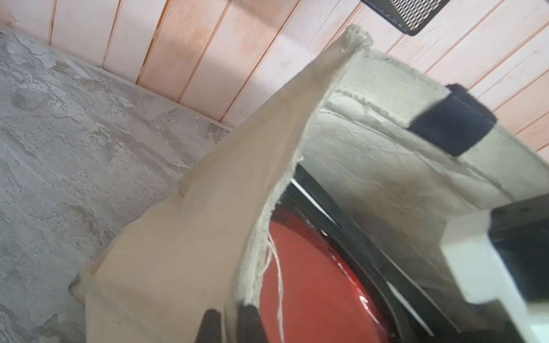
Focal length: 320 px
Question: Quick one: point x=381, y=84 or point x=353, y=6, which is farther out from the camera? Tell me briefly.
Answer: Farther: point x=353, y=6

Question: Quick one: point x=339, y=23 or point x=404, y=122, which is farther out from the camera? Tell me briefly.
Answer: Farther: point x=339, y=23

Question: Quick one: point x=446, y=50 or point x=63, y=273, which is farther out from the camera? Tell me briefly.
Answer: Farther: point x=446, y=50

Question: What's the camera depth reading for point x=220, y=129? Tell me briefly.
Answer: It's roughly 457 millimetres from the lens.

